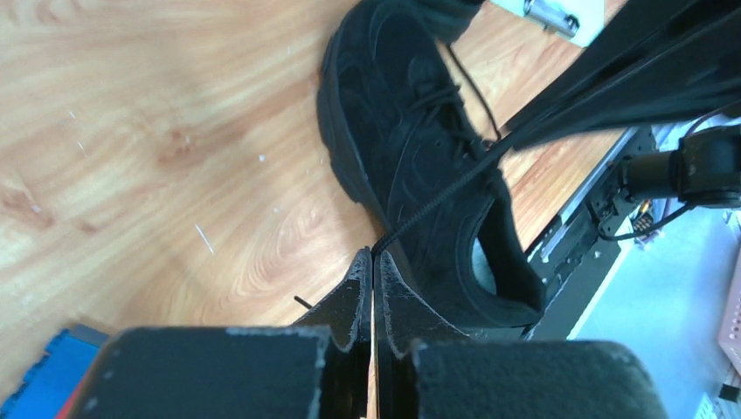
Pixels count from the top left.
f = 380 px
Left or right of the gripper: the black shoe seen at (402, 140)?
right
After a 7 inches push forward along its pointing axis, is the end effector still shy of the black shoe seen at (402, 140)?
no
